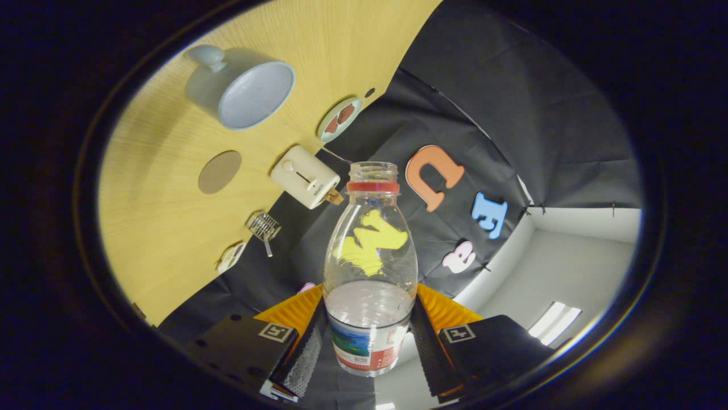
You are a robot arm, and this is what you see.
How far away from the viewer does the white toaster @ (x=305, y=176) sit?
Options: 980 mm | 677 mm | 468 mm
468 mm
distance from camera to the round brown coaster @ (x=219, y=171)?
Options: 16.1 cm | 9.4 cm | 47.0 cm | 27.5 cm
27.5 cm
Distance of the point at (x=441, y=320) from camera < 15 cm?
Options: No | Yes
Yes
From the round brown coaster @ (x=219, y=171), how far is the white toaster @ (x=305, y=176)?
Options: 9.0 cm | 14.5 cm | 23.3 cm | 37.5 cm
23.3 cm
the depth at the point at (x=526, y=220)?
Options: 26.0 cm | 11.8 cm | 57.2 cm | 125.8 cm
125.8 cm
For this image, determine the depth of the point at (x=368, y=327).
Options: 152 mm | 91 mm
91 mm
